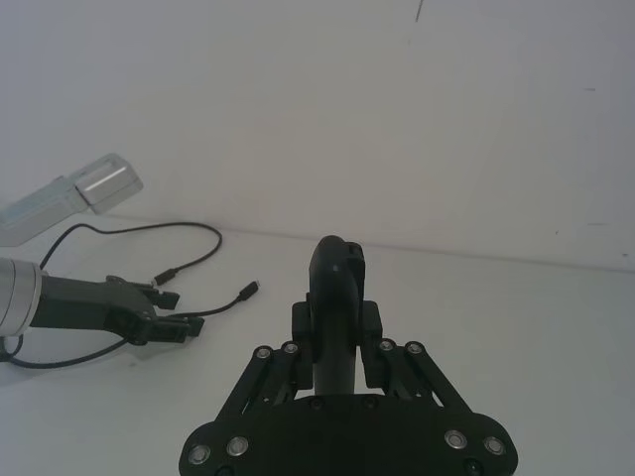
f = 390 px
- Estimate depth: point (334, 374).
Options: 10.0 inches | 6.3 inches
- 6.3 inches
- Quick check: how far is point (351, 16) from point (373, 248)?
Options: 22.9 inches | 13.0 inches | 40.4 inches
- 13.0 inches
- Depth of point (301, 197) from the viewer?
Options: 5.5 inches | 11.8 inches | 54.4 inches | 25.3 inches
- 25.3 inches
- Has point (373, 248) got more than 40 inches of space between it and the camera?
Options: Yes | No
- No
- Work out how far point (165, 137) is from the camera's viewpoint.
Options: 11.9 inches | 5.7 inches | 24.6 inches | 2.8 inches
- 24.6 inches
